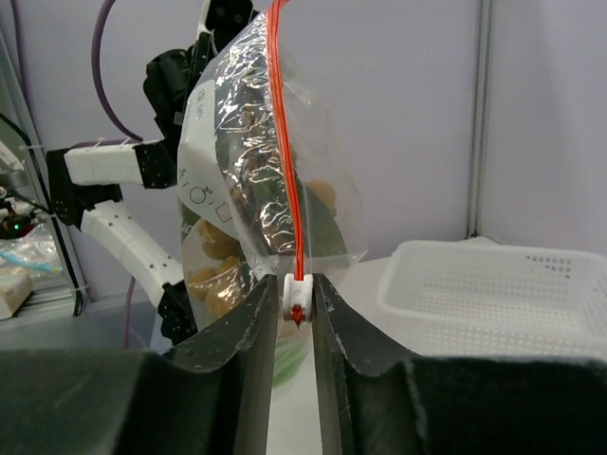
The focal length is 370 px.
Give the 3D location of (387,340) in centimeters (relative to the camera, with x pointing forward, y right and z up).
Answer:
(8.5, 1.9, -2.5)

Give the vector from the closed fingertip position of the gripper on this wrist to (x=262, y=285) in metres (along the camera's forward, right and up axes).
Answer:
(-0.023, -0.010, 0.002)

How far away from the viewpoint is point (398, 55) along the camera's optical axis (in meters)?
0.847

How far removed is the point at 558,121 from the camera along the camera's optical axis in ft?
2.434

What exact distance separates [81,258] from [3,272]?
0.758 ft

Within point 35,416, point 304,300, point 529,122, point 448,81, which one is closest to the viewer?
point 35,416

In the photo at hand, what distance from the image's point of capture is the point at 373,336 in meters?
0.086

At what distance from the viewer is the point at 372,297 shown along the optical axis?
76.5 cm

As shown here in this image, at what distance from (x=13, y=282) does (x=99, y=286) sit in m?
0.187

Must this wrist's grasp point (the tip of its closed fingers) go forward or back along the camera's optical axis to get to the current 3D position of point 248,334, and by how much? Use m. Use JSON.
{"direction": "back", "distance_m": 0.063}

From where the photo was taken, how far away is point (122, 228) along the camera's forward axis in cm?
58.3

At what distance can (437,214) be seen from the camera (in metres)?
1.021

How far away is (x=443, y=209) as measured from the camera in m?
1.022

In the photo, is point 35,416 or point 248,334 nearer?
point 35,416

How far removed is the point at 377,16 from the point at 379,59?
3.41 inches

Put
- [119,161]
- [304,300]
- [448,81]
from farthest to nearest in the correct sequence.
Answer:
1. [448,81]
2. [119,161]
3. [304,300]

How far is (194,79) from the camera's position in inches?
13.63

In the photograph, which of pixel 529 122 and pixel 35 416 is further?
pixel 529 122

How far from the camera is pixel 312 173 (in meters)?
0.173

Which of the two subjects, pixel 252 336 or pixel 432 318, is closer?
pixel 252 336

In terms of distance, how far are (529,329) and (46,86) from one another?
0.894 metres

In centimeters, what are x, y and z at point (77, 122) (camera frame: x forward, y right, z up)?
(72.2, -44.4, 21.2)

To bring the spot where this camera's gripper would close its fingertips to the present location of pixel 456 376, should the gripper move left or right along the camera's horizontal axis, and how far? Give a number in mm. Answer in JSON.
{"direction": "right", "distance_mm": 17}

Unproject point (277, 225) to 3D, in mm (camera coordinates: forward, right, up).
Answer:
(157, -11, 2)

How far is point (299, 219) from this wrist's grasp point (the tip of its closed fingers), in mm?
26

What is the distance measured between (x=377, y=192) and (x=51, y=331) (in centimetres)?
79.3

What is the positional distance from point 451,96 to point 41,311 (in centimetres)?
108.5
